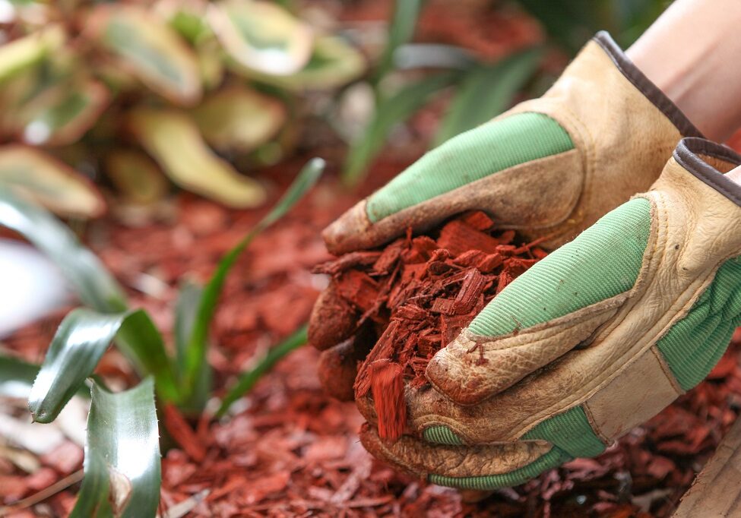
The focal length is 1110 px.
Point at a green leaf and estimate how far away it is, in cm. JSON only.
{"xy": [229, 260], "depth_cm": 66.3}
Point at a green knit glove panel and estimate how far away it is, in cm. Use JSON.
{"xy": [470, 160], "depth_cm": 57.0}
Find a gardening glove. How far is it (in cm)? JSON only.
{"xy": [522, 172], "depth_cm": 56.9}
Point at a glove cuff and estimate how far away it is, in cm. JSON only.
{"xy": [645, 85], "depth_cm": 57.1}
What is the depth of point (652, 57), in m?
0.590
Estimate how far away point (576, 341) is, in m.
0.499
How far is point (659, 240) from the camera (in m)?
0.509
